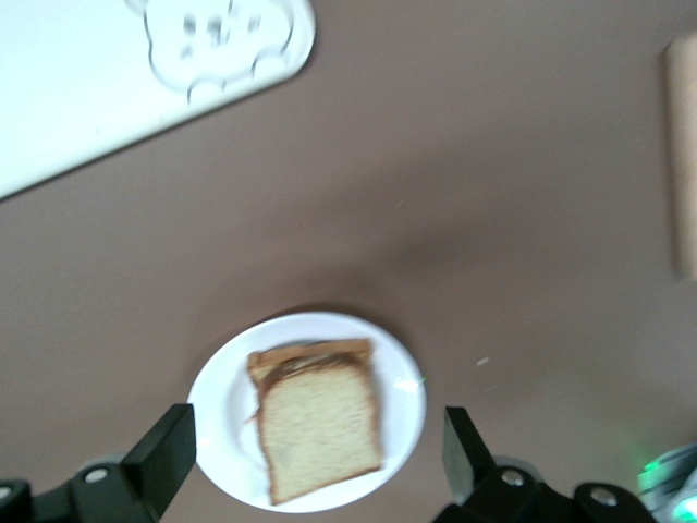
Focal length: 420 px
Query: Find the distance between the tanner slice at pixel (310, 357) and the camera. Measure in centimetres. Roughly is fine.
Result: The camera is 37 cm from the tanner slice at pixel (310, 357).
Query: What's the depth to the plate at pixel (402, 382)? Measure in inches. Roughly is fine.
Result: It's about 16 in away.
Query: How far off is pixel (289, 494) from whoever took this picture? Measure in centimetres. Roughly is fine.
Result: I'd say 39 cm.
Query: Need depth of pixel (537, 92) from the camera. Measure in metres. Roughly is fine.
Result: Pixel (537, 92) sits about 0.38 m away.
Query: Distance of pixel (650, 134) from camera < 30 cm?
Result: No
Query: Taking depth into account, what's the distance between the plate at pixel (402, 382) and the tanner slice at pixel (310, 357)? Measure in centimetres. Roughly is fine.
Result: ~10 cm
